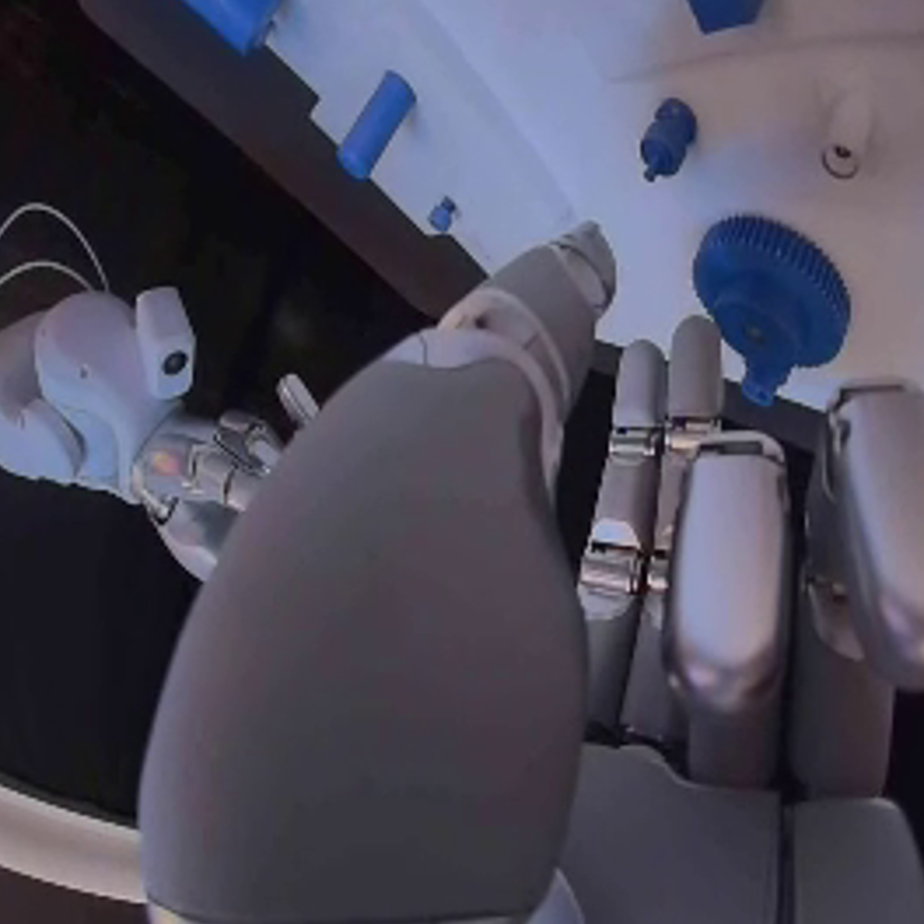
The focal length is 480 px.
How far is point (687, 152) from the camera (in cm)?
13.5
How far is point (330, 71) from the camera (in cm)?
21.6
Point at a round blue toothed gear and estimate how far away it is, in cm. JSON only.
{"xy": [771, 288], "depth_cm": 14.1}
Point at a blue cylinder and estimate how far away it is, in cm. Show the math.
Location: (393, 96)
Edge pixels: (347, 172), (405, 80)
Apparent size = √((405 − 347)² + (172 − 80)²) = 109 px
True size ≈ 3.9 cm
Depth = focal length × true size ÷ apparent size = 480 × 3.9 ÷ 109 = 17.2 cm
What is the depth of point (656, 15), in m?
0.095
